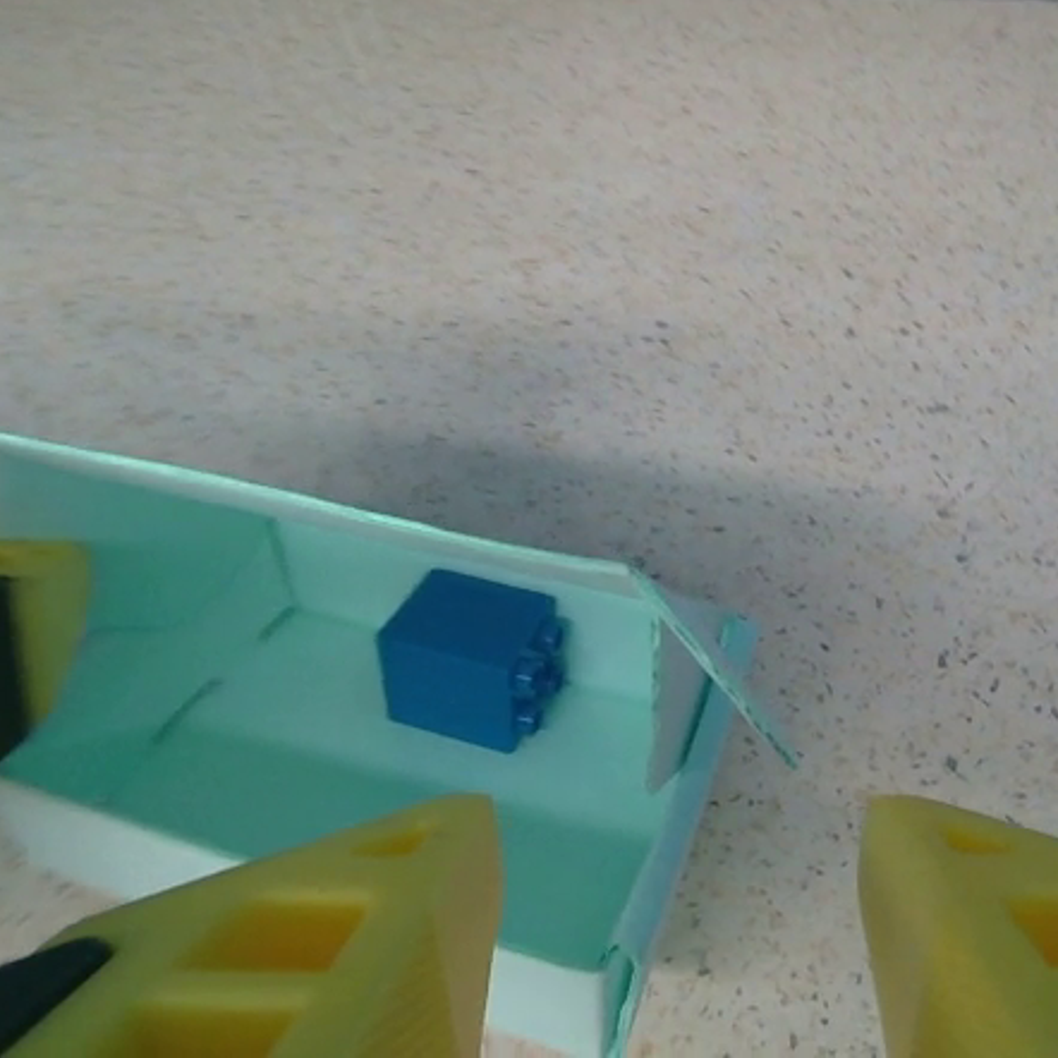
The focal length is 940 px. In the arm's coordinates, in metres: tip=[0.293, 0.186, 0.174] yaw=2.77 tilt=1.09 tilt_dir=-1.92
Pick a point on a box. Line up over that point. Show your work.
Box: pixel (216, 733)
Going straight down, the gripper lands at: (714, 1038)
Error right in the picture ~ -0.140 m
Error up in the picture ~ 0.075 m
Picture right, in the arm's axes = (cos(yaw), sin(yaw)) = (cos(2.77), sin(2.77)) = (-0.932, 0.363)
Picture up, in the arm's axes = (-sin(yaw), cos(yaw)) = (-0.363, -0.932)
Move = error right * picture right + error up * picture up = -0.140 * (-0.932, 0.363) + 0.075 * (-0.363, -0.932) = (0.103, -0.121) m
Target = tip + move = (0.293, 0.186) + (0.103, -0.121) = (0.396, 0.065) m
Distance to move = sqrt(0.103**2 + (-0.121)**2) = 0.159 m
Lined up already (within 0.02 m)? 0.159 >= 0.02, so no
